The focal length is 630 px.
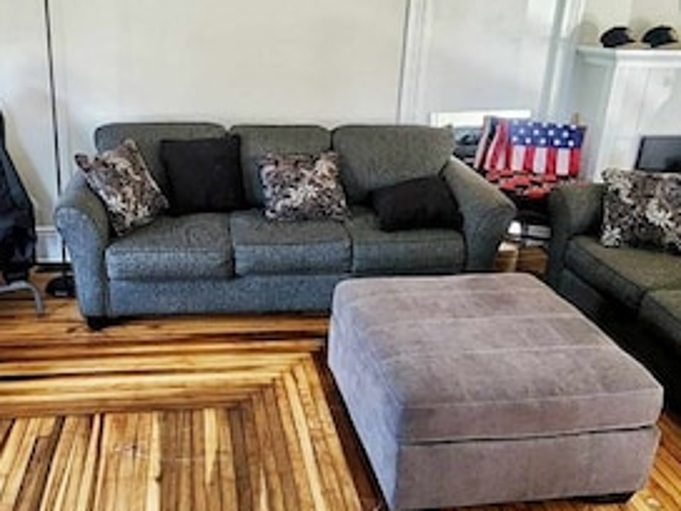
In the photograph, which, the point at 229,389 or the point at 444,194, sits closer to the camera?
the point at 229,389

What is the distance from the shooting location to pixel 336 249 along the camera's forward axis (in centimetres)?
307

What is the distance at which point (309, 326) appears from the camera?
313cm

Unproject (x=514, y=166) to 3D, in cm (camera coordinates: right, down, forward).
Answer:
(101, -55, 392)

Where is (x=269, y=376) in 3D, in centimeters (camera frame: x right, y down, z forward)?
(-33, 51, 271)

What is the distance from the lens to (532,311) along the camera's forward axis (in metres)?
2.38

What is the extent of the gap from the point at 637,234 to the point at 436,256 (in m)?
0.91

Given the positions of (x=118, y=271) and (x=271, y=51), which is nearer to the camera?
(x=118, y=271)

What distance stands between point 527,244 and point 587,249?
1.10 meters

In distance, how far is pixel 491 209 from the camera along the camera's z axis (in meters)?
3.18

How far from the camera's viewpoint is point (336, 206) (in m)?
3.28

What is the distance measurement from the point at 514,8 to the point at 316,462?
2.99m

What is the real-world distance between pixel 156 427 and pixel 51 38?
222 cm

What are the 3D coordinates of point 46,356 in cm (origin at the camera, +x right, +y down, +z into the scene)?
(-134, 45, 271)

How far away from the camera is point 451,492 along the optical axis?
6.61ft

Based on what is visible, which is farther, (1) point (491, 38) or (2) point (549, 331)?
(1) point (491, 38)

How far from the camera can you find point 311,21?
11.8 feet

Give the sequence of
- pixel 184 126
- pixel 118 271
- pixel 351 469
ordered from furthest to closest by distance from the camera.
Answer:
pixel 184 126 → pixel 118 271 → pixel 351 469

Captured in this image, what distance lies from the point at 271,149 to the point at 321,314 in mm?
958

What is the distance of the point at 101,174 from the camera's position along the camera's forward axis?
9.70 ft

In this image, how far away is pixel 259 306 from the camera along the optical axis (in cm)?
310

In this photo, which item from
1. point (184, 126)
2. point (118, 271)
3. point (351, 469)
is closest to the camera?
point (351, 469)

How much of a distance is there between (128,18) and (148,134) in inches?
25.8
